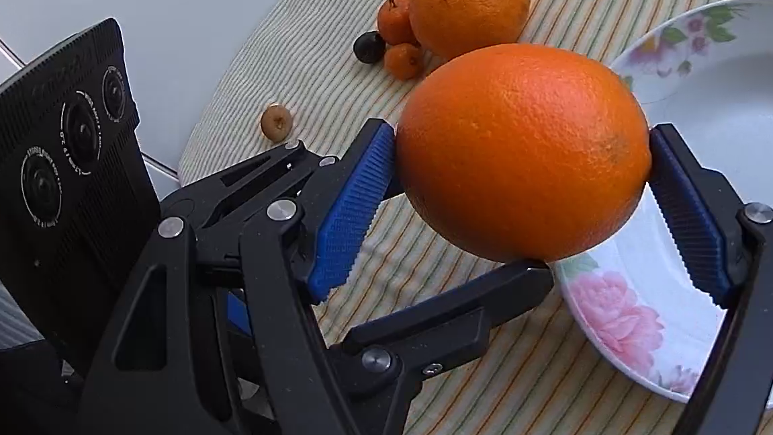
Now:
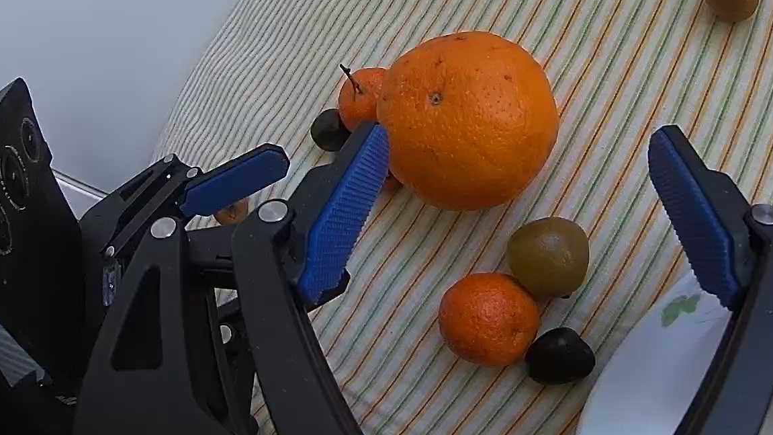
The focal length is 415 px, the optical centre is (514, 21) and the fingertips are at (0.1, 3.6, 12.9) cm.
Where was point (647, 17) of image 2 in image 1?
out of view
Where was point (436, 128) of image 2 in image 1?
out of view
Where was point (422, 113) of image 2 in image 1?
out of view
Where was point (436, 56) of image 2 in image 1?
out of view
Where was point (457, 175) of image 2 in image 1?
[462, 15]
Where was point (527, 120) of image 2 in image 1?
out of view
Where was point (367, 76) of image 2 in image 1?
out of view
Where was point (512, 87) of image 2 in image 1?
out of view
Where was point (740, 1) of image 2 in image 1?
out of view
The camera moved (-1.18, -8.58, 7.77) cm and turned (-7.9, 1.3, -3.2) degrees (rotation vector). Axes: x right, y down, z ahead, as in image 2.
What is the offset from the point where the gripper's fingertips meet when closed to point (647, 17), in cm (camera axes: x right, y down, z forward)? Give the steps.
In image 1: out of view, so can't triangulate
Depth ≈ 19.0 cm
Right of the camera ≈ 6.3 cm
Down from the camera ≈ -0.2 cm
Offset = (right, down, depth) − fingertips = (6.3, -0.2, 19.0) − (0.1, 3.6, 12.9) = (6.2, -3.8, 6.1) cm
Between the fingers? no
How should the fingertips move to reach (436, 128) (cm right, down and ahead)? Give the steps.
In image 1: out of view, so can't triangulate
Depth ≈ 13.5 cm
Right of the camera = (x − centre x) × depth / focal length = (436 − 514) × 13.5 / 415 = -2.5 cm
Down from the camera = (y − centre y) × depth / focal length = (128 − 21) × 13.5 / 415 = 3.5 cm
Offset = (right, down, depth) − fingertips = (-2.5, 3.5, 13.5) − (0.1, 3.6, 12.9) = (-2.6, -0.1, 0.6) cm
Between the fingers? maybe
